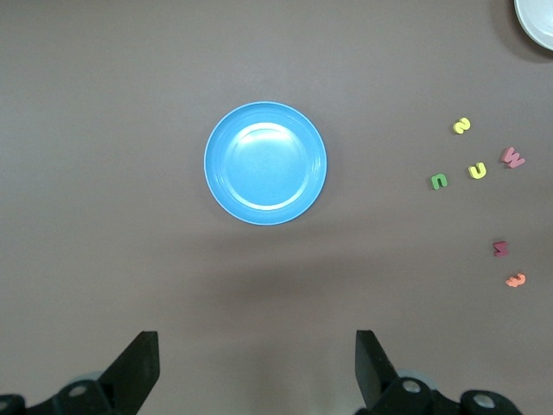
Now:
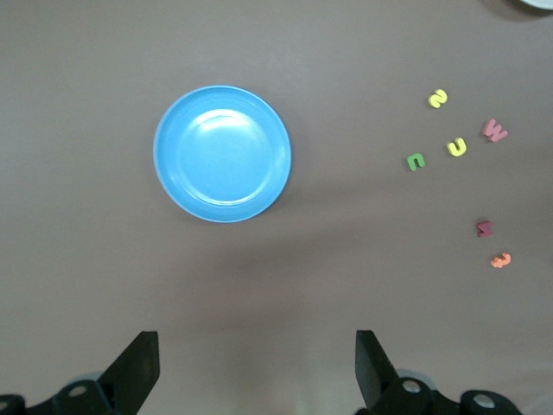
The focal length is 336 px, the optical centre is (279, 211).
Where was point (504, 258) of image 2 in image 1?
[519, 278]
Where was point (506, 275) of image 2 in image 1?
[521, 295]
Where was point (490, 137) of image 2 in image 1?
[508, 163]
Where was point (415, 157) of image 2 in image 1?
[438, 177]
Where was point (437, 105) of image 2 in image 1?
[461, 132]
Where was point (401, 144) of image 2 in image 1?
[426, 165]
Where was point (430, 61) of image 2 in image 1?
[456, 93]
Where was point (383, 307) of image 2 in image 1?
[401, 317]
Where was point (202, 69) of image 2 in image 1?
[253, 87]
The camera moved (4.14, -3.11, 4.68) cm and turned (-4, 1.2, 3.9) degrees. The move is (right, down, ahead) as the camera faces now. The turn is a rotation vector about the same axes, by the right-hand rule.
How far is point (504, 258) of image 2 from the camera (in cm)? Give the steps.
Same point in image 1: (519, 278)
Lens distortion: small
With the camera's turn undone = (519, 278) rotated by (4, -1.2, -3.9) degrees = (509, 237)
Shift in y = 237 - 258 = -21 px
Pixels from centre = 237 - 211 = 26 px
Depth = (focal length · move down - pixels from centre · move ahead) / shift = (336 · (-3.11) - 26 · 4.68) / (-21) = (-1044.96 - 121.68) / (-21) = -1166.64 / (-21) = 55.6 cm
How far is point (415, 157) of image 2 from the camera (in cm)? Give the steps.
Same point in image 1: (438, 177)
Lens distortion: small
With the camera's turn undone = (438, 177) rotated by (4, -1.2, -3.9) degrees = (428, 143)
Shift in y = 143 - 157 = -14 px
Pixels from centre = 143 - 211 = -68 px
Depth = (focal length · move down - pixels from centre · move ahead) / shift = (336 · (-3.11) - (-68) · 4.68) / (-14) = (-1044.96 - (-318.24)) / (-14) = -726.72 / (-14) = 51.9 cm
